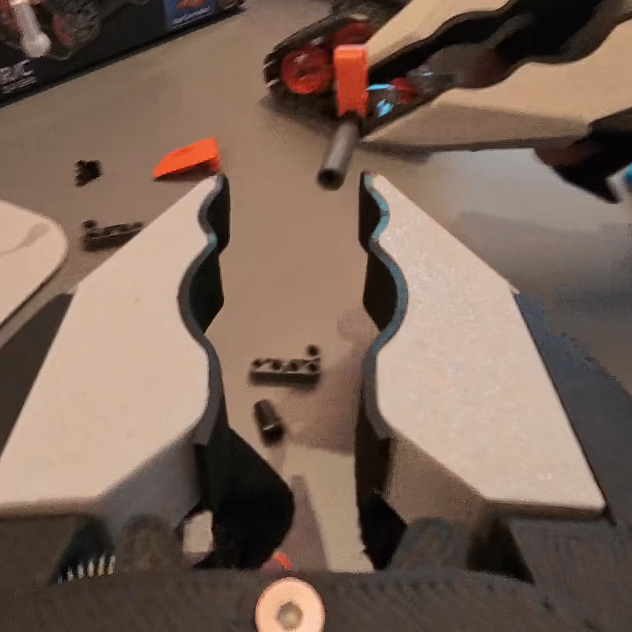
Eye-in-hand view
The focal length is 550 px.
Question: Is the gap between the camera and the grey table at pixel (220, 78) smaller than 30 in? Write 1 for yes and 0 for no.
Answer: 1

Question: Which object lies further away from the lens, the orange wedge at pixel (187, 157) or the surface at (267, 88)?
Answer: the surface at (267, 88)

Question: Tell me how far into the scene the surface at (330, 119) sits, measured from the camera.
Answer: 14.6 in

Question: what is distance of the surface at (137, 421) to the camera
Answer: 2.9 in

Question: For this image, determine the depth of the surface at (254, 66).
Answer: 16.1 in

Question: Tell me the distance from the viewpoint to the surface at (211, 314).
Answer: 4.4 in

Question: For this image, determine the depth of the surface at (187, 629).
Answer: 2.1 in

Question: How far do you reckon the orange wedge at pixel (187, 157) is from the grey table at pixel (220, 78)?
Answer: 4.6 in

